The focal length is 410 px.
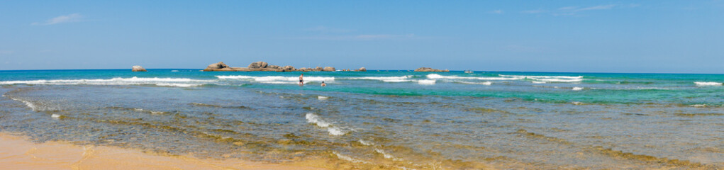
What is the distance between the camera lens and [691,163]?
5633 millimetres

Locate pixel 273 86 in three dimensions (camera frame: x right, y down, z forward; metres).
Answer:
(-6.76, 0.14, 31.27)

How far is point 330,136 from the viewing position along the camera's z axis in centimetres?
776

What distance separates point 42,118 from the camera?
10023 millimetres

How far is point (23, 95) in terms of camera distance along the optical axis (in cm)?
1931

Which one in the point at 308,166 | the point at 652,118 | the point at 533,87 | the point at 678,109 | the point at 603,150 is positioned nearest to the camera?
the point at 308,166

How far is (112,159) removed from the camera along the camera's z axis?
225 inches

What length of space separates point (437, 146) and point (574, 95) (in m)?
17.2

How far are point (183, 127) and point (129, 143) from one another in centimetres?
199

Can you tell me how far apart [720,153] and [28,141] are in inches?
445

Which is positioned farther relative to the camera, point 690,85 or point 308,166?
point 690,85

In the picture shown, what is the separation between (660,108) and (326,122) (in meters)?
11.9

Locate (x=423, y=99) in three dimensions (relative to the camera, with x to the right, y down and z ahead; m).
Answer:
(2.68, 0.63, 17.80)

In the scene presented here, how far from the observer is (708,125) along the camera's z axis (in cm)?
941

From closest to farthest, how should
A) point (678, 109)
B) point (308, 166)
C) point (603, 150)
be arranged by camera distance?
point (308, 166) → point (603, 150) → point (678, 109)

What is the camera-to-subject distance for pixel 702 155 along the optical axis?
242 inches

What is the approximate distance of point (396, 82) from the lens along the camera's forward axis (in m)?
42.7

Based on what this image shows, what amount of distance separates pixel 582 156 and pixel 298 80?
42253 mm

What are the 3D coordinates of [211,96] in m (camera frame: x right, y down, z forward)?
(-6.88, 0.54, 18.75)

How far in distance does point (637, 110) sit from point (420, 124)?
8214mm

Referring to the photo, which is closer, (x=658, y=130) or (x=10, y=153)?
(x=10, y=153)

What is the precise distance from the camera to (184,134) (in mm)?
7984

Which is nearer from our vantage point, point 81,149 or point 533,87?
point 81,149
